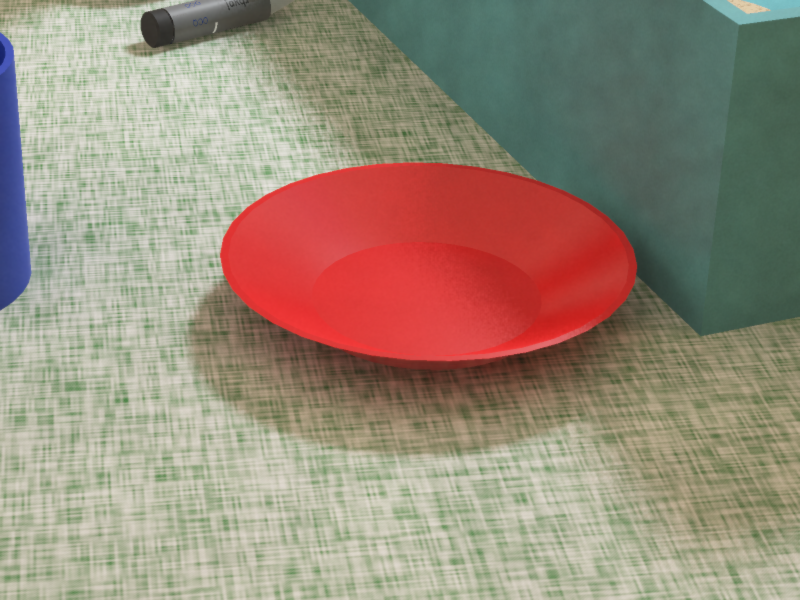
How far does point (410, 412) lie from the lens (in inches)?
24.98

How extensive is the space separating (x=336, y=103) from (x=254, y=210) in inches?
6.12

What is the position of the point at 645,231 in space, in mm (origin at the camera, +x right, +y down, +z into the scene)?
(92, -26, 710)

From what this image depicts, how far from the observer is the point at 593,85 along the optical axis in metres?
0.729

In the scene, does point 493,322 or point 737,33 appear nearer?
point 737,33

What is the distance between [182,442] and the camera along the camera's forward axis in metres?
0.615

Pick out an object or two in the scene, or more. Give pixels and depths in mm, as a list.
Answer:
- plate (428, 263): 717 mm

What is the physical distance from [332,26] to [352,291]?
0.902ft

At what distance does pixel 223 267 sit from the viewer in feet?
2.206

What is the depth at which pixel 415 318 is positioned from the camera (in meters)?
0.681

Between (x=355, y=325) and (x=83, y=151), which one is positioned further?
(x=83, y=151)

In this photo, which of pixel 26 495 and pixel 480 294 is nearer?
pixel 26 495

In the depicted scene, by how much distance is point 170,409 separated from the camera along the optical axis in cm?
63.2

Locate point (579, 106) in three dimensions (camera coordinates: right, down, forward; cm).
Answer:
(7.1, -7.6, 74.4)

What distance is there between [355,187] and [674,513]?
21.4 centimetres

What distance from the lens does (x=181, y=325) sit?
26.78 inches

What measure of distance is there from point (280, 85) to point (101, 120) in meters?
0.088

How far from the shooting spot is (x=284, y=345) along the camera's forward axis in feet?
2.198
